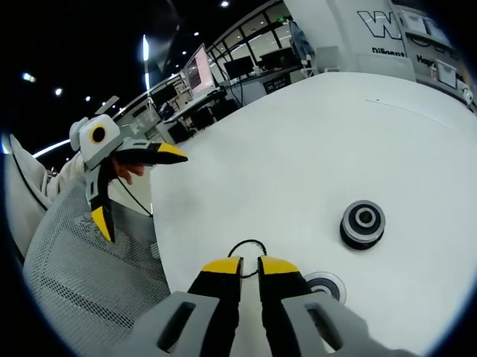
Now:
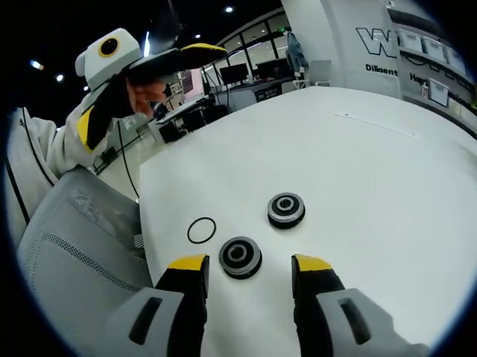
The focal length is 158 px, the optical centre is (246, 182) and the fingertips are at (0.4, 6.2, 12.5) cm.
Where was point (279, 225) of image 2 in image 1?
[357, 246]
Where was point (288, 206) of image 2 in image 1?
[370, 221]
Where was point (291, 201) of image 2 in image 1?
[372, 214]
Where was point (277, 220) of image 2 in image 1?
[358, 241]
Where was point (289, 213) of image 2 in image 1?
[371, 230]
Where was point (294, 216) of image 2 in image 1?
[377, 234]
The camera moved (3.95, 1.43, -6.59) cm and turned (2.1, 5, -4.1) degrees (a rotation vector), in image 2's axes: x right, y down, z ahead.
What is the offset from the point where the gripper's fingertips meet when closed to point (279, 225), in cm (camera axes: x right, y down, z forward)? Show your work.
Same point in image 1: (357, 246)
Lens distortion: too large to triangulate
Depth by eye ≈ 16.6 cm
Right of the camera ≈ 3.7 cm
Down from the camera ≈ 4.7 cm
From the fingertips = (right, down, depth) - fingertips = (3.7, 4.7, 16.6) - (0.4, 6.2, 12.5) = (3.3, -1.5, 4.1) cm
Between the fingers? no
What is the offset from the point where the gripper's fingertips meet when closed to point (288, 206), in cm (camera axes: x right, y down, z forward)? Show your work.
Same point in image 1: (370, 221)
Lens distortion: too large to triangulate
Depth by eye ≈ 17.2 cm
Right of the camera ≈ 4.8 cm
Down from the camera ≈ 2.7 cm
From the fingertips = (right, down, depth) - fingertips = (4.8, 2.7, 17.2) - (0.4, 6.2, 12.5) = (4.4, -3.5, 4.7) cm
Between the fingers? no
